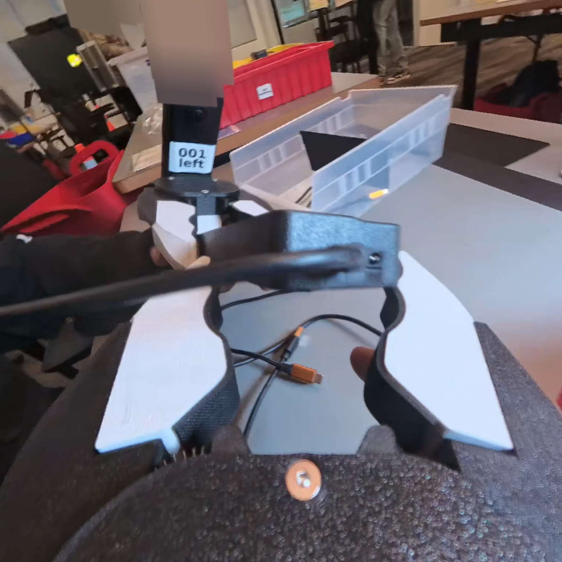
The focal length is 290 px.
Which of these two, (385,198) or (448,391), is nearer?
(448,391)

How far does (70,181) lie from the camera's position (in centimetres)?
105.0

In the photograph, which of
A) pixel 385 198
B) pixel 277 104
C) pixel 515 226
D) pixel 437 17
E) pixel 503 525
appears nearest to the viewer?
pixel 503 525

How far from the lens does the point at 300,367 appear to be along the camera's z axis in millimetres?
256

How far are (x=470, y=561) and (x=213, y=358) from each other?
62 mm

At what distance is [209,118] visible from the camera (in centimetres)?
24.9

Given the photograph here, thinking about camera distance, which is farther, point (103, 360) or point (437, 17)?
point (437, 17)

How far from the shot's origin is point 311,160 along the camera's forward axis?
0.538m

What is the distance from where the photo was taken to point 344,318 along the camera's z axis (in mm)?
288

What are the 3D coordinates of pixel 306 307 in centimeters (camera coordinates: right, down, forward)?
(3.1, 2.8, 32.0)

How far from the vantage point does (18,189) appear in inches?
37.94

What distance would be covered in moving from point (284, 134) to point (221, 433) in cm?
52.5

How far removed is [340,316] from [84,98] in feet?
17.523

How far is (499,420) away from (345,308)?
245 millimetres

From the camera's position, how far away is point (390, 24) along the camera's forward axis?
304.8 cm

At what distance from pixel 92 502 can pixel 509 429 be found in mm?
80

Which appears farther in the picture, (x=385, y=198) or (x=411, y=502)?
(x=385, y=198)

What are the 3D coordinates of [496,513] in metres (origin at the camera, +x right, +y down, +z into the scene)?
(0.034, 0.036, 0.044)

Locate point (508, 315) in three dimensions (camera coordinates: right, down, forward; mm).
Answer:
(198, 29, 237)

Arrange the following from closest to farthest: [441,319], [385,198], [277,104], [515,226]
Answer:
1. [441,319]
2. [515,226]
3. [385,198]
4. [277,104]

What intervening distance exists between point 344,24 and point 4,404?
4.367 meters

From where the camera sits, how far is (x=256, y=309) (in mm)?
343

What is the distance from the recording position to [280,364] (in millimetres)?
264
